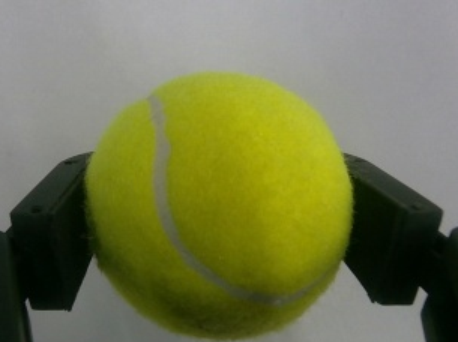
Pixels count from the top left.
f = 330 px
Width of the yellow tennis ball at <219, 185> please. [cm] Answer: 6.3 cm or so.
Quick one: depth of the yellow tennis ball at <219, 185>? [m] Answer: Approximately 0.068 m.
